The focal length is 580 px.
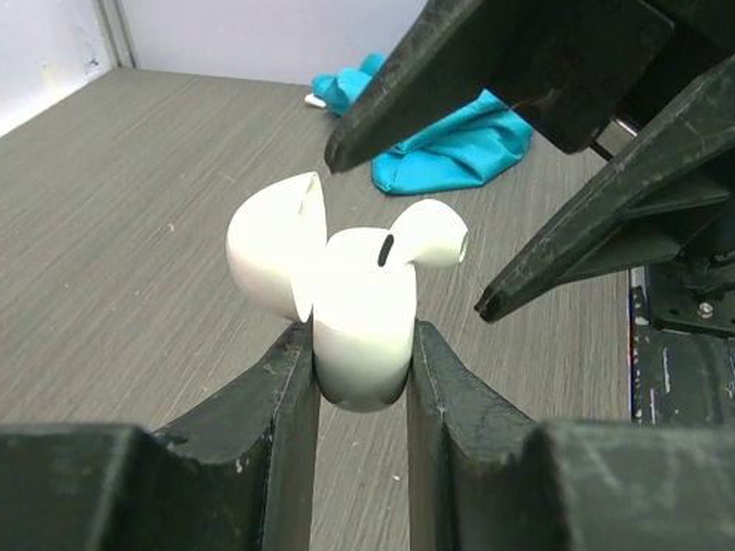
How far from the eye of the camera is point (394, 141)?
0.16 m

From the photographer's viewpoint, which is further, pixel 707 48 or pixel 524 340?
pixel 524 340

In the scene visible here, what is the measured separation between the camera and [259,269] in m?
0.11

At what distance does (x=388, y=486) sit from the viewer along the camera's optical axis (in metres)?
0.33

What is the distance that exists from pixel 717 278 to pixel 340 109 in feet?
1.36

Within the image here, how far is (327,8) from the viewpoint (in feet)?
2.42

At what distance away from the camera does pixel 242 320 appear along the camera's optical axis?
0.44 metres

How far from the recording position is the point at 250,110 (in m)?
0.71

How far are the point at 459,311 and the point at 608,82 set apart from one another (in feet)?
0.92

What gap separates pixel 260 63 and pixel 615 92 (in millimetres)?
733

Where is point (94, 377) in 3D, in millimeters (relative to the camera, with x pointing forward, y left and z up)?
(400, 188, -70)

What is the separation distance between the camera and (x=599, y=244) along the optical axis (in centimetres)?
13.3

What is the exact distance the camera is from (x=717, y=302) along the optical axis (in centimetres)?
41.8

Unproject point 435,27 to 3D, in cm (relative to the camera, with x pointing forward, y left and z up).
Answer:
(13.8, -1.6, 5.9)

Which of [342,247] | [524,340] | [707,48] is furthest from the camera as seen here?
[524,340]

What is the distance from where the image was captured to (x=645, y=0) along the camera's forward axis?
0.15 metres

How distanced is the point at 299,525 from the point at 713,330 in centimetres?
38.8

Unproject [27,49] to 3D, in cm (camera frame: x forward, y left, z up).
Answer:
(73.3, 43.6, 29.0)

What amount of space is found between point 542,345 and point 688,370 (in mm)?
94

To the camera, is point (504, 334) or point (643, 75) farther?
point (504, 334)

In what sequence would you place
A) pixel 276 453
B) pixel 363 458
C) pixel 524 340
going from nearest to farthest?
pixel 276 453 < pixel 363 458 < pixel 524 340

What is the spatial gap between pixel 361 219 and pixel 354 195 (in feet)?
0.13

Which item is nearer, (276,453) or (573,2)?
(276,453)
